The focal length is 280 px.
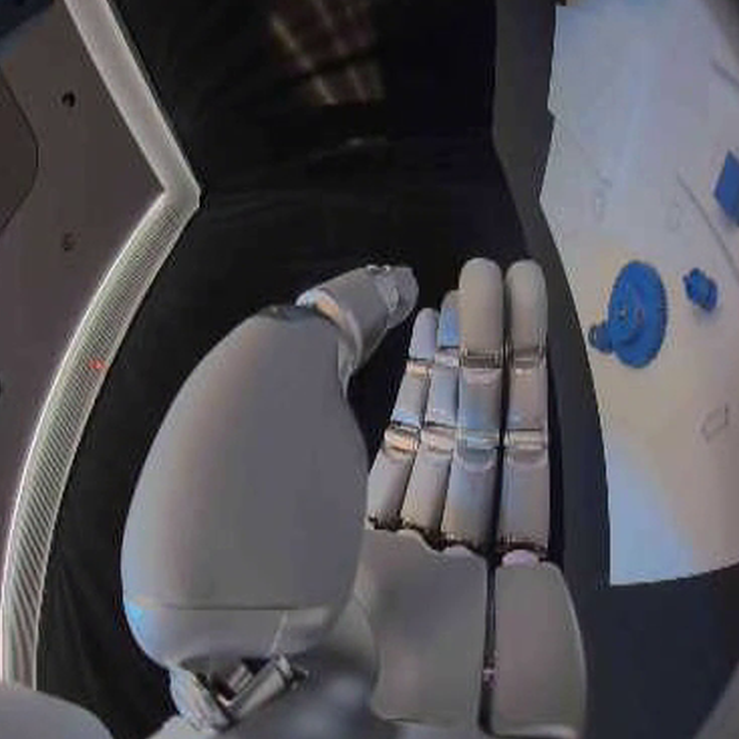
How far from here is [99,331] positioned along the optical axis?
3.585 feet

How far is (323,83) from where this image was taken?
38.18 inches

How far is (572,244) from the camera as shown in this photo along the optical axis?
26.0 cm

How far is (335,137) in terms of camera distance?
1.146m

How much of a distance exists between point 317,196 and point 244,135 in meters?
0.654

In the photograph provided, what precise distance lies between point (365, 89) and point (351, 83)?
0.219ft

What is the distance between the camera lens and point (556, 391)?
332 mm

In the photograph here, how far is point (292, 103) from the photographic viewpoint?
1.058 m

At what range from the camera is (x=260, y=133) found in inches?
47.06

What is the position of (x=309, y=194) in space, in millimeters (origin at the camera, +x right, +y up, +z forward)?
(-260, 630, 1110)

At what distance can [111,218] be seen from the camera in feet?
3.669

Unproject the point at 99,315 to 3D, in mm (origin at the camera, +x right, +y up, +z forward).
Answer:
(-1552, 259, 1085)

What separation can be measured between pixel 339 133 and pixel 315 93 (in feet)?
0.647

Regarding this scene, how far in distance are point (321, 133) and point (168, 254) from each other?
1.122 m

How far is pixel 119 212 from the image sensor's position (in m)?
1.155

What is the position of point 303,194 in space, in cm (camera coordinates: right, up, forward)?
(-29.2, 64.2, 112.5)

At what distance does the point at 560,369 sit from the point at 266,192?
141.0 centimetres
